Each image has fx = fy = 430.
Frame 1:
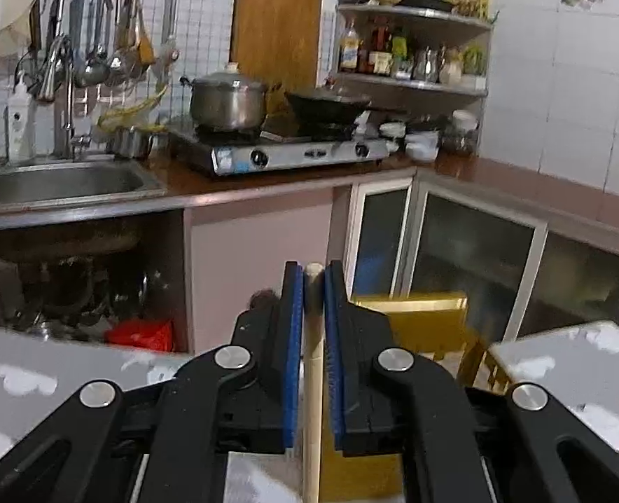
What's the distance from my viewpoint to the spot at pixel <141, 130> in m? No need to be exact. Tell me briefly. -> Somewhere near 1.3 metres.
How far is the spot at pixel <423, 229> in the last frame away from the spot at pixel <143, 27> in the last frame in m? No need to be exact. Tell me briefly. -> Somewhere around 1.3 metres.
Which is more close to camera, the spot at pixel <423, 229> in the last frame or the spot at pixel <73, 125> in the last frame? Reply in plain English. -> The spot at pixel <73, 125> in the last frame, I think.
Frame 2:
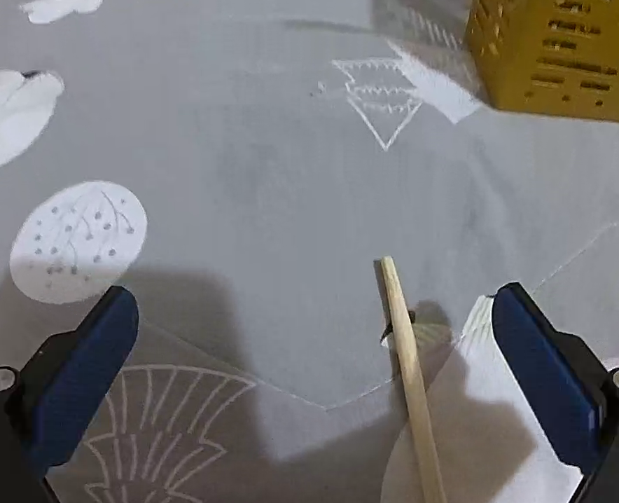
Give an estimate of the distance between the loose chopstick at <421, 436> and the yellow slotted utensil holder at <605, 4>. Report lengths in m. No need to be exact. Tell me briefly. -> The distance is about 0.2 metres.
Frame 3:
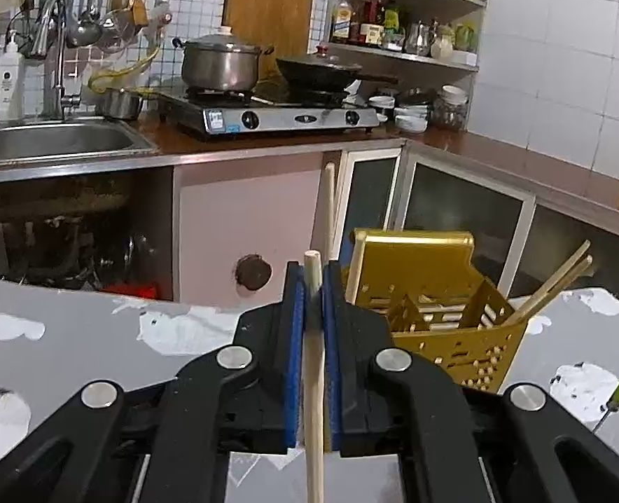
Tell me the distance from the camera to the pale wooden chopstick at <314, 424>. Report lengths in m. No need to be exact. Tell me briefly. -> The pale wooden chopstick at <314, 424> sits about 0.1 metres away.
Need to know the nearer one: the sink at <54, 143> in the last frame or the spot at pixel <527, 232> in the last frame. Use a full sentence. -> It looks like the sink at <54, 143> in the last frame is nearer.
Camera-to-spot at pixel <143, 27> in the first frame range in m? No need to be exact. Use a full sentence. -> The spot at pixel <143, 27> in the first frame sits about 1.3 metres away.
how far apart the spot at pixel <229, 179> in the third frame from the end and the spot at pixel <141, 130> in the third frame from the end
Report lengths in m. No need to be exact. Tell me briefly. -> I get 0.4 metres.
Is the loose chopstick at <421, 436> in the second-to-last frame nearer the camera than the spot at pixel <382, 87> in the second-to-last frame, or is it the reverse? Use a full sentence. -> I'd say the loose chopstick at <421, 436> in the second-to-last frame.
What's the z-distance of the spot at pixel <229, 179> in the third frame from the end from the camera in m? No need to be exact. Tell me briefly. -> Close to 1.2 metres.
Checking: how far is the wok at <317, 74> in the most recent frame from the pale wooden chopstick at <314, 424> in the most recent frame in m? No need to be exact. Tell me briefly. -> The distance is about 1.4 metres.
